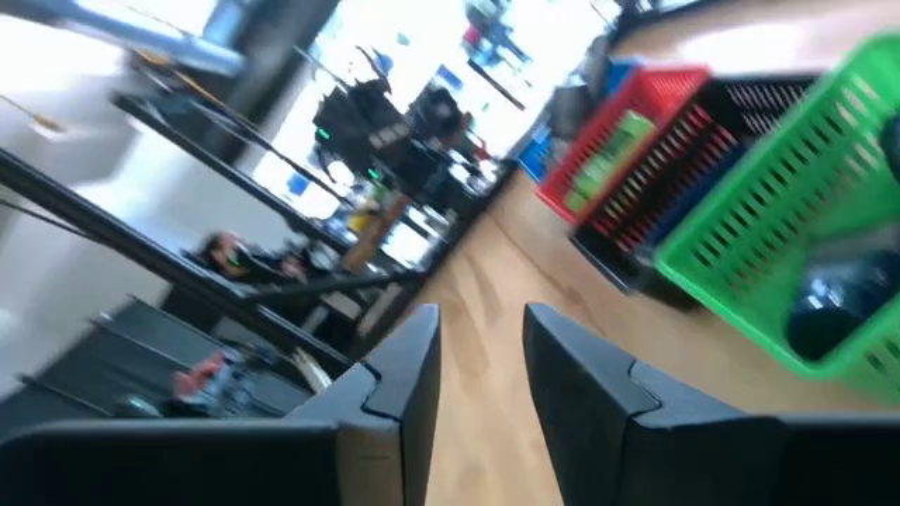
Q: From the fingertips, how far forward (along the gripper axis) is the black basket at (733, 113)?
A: 247 millimetres.
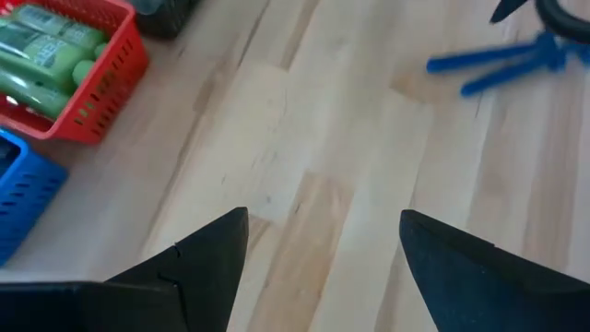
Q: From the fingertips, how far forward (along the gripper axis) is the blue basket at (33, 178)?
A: 100 millimetres.
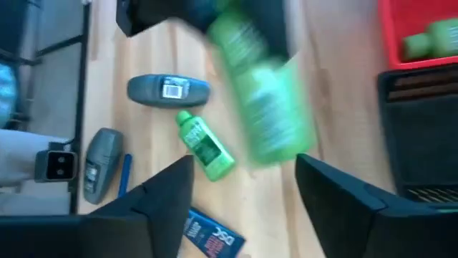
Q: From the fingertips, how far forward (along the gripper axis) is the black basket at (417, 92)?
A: 122 millimetres.
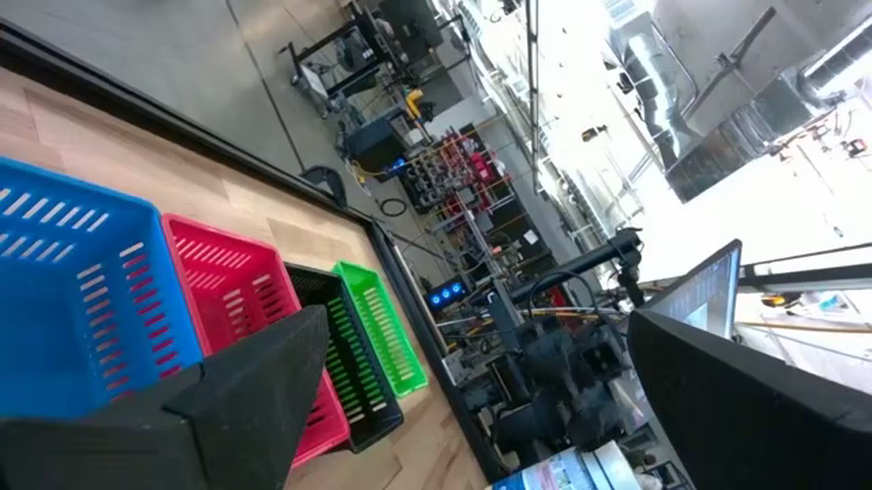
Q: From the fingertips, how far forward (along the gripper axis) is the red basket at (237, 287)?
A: 210 millimetres.
